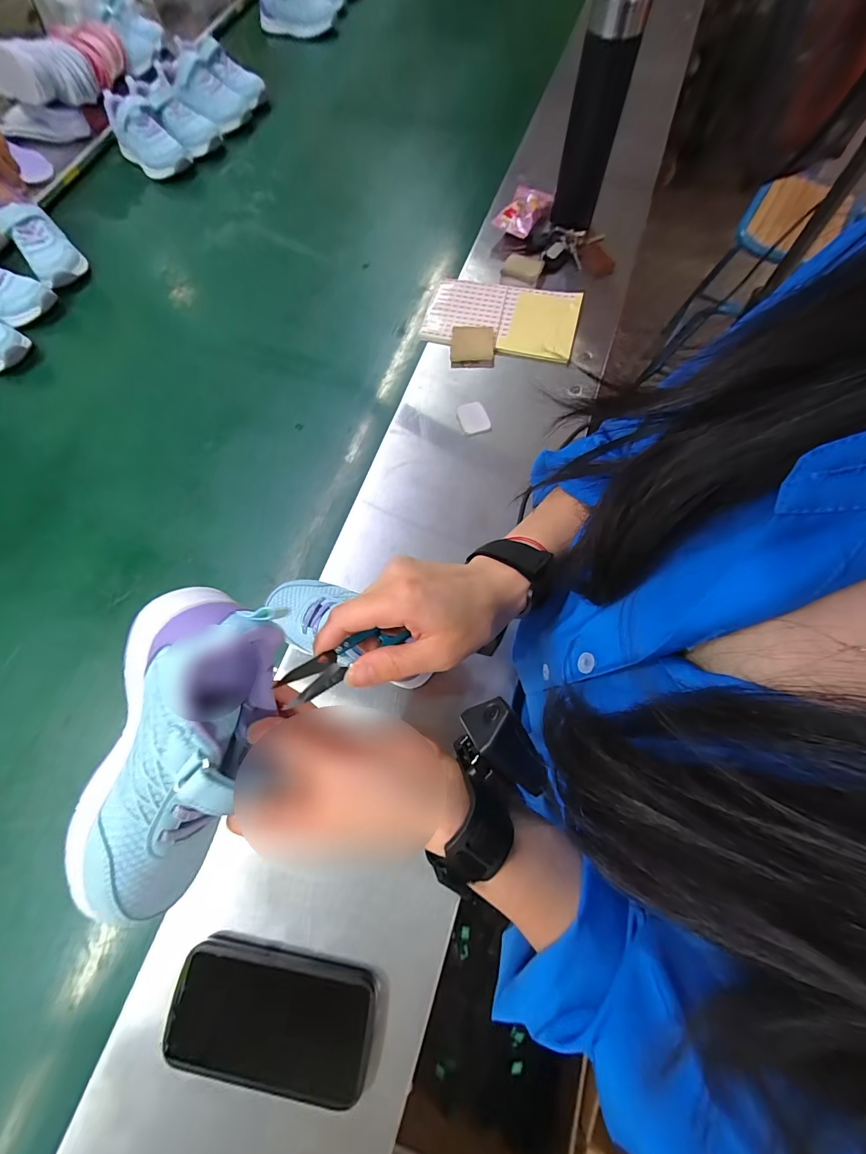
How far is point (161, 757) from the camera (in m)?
0.192
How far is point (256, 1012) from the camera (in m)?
0.319
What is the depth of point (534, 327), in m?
0.557
